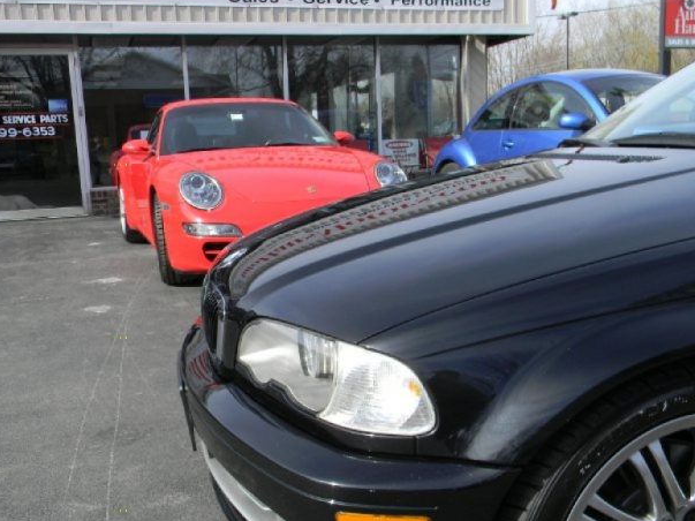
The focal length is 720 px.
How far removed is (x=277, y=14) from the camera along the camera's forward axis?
10.8 meters

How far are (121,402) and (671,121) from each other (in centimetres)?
265

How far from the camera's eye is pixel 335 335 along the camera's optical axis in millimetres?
1555

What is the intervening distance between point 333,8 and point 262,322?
1003 centimetres

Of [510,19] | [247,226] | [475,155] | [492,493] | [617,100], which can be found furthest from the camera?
[510,19]

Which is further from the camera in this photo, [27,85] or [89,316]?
[27,85]

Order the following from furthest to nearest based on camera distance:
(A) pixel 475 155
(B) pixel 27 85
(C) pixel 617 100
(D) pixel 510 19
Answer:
(D) pixel 510 19 > (B) pixel 27 85 > (A) pixel 475 155 > (C) pixel 617 100

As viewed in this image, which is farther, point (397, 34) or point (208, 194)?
point (397, 34)

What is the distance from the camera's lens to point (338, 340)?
155 centimetres

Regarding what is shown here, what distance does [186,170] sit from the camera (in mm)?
4970

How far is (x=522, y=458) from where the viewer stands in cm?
140

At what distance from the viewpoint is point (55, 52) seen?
401 inches

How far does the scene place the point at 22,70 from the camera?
10085mm

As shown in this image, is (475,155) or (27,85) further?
(27,85)

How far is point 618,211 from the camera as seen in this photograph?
1.78 metres

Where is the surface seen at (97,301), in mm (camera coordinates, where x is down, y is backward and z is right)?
(304, -5299, -1852)

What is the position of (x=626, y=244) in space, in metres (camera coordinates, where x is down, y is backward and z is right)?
(-0.03, -1.60, 0.62)

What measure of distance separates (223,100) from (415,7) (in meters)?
5.98

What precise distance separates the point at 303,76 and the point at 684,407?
1069 centimetres

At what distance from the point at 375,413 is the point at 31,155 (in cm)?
1006

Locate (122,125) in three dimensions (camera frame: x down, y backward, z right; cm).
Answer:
(-204, -1085, -339)

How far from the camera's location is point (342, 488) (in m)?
1.41

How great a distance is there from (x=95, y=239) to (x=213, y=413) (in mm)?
7070
